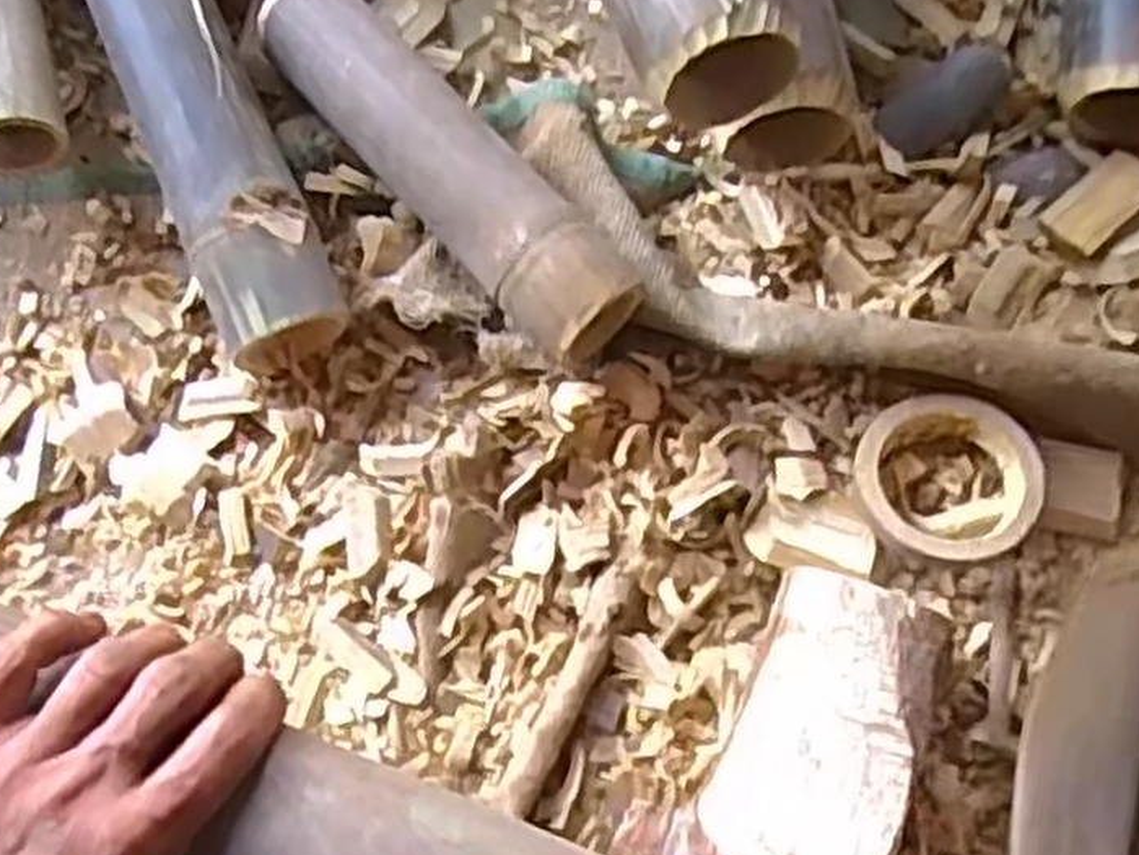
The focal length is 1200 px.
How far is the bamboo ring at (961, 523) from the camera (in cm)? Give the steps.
Edges: (851, 474), (1045, 474)
Actual size ≈ 8.4 cm
Apparent size = 1045 - 851 = 194 px
Depth = focal length * actual size / apparent size = 1200 * 8.4 / 194 = 52.0 cm
